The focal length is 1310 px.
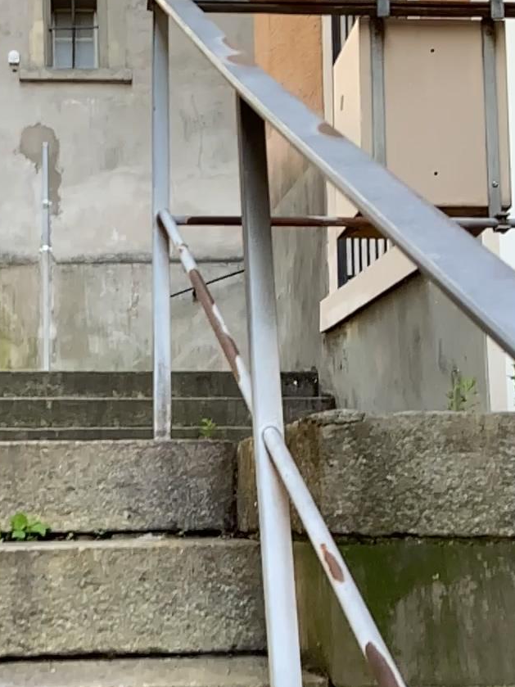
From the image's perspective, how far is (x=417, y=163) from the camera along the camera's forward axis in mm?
2664

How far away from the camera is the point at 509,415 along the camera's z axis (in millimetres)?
1799

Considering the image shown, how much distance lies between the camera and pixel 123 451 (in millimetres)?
2389

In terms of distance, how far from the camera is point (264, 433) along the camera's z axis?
59.6 inches

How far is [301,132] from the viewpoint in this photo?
1.35 meters

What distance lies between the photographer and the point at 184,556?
2.05 meters

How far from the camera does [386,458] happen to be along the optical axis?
1.74 metres

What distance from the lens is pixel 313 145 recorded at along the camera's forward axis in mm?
1324

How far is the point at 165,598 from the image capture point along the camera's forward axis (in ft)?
6.44
